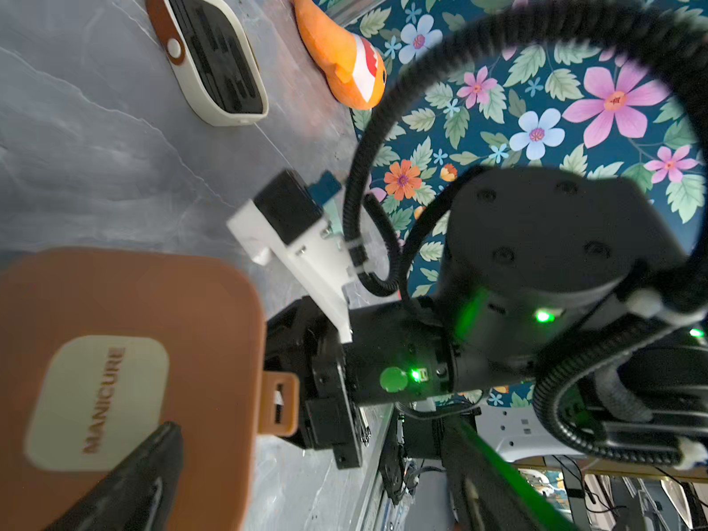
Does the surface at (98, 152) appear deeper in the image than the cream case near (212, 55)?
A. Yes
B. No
B. No
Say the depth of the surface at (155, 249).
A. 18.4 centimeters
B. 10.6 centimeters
A. 18.4 centimeters
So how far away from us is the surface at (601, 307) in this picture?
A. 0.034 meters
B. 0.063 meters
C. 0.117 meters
C. 0.117 meters
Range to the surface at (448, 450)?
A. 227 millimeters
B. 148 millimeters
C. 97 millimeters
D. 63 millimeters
C. 97 millimeters
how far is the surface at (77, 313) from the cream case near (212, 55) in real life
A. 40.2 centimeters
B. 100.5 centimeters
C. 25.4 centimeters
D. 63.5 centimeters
C. 25.4 centimeters
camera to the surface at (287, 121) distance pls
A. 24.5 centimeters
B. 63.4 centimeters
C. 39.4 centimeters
C. 39.4 centimeters
